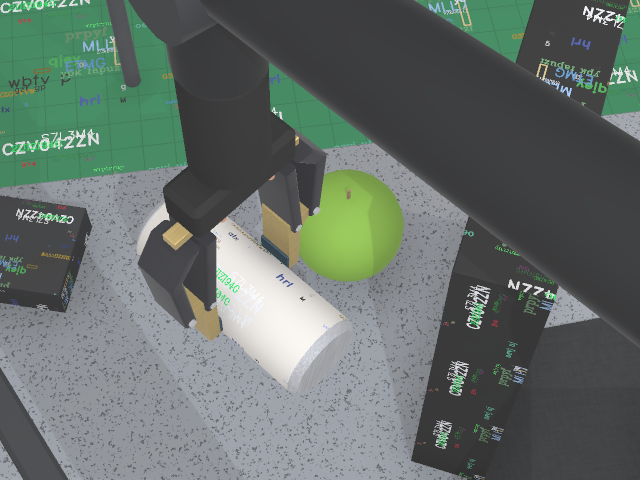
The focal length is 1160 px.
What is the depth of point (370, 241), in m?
0.82
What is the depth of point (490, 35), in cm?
204.9
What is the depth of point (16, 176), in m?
1.90
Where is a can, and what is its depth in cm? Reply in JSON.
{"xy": [269, 308], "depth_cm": 65.0}
